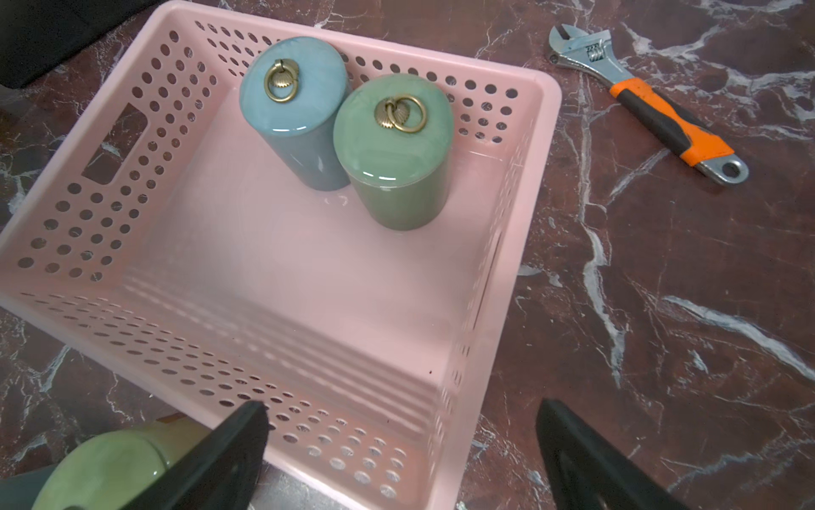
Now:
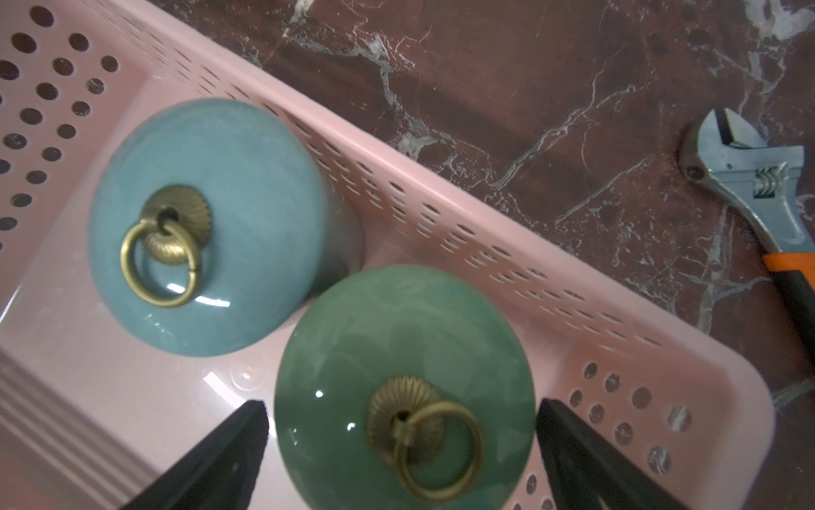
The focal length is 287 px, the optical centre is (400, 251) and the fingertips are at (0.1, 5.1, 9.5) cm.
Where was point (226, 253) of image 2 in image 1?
[306, 78]
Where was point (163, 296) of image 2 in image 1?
[282, 97]
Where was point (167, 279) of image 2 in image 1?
[282, 93]
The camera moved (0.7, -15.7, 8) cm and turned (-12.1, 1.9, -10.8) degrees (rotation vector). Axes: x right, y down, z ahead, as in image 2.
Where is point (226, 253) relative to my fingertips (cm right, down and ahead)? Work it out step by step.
Same point in image 1: (306, 78)
Lens distortion: small, but non-square pixels can throw off triangulation
Estimated depth ~ 8.4 cm
Right of the camera = (x - centre x) * depth / focal length = (226 - 400) * 8.4 / 287 = -5.1 cm
Down from the camera = (y - centre y) * depth / focal length = (253 - 251) * 8.4 / 287 = 0.1 cm
From the fingertips = (right, down, depth) - fingertips = (-5.1, 0.1, 8.4) - (0.1, 5.1, 9.5) = (-5.2, -5.0, -1.1) cm
If I closed now, would that point be between the fingertips? no
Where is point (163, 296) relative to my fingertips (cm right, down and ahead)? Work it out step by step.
Same point in image 1: (282, 97)
Lens distortion: small, but non-square pixels can throw off triangulation
Estimated depth ~ 8.3 cm
Right of the camera = (x - centre x) * depth / focal length = (163 - 400) * 8.3 / 287 = -6.9 cm
Down from the camera = (y - centre y) * depth / focal length = (296 - 251) * 8.3 / 287 = 1.3 cm
From the fingertips = (right, down, depth) - fingertips = (-6.9, 1.3, 8.3) - (0.1, 5.1, 9.5) = (-7.0, -3.8, -1.2) cm
If I closed now, would that point be between the fingertips? no
